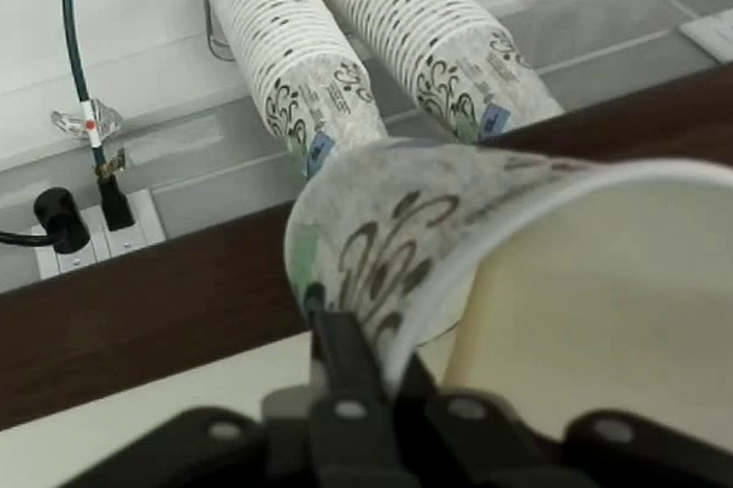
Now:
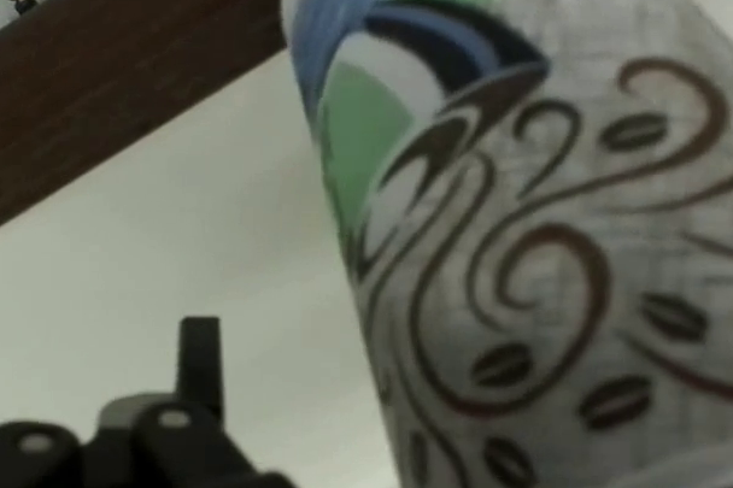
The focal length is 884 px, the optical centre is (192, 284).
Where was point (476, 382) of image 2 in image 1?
moved
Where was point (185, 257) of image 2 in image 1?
hidden
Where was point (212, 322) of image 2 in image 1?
moved
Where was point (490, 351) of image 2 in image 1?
moved
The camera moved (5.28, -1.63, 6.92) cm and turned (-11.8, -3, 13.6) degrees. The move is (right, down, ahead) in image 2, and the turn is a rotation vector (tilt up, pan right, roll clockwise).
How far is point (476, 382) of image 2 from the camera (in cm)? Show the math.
Match in image 1: it moved, so can't triangulate
Depth by eye ≈ 10.8 cm
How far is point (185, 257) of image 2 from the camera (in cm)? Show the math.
Match in image 1: hidden, so can't triangulate
Depth by eye ≈ 23.2 cm
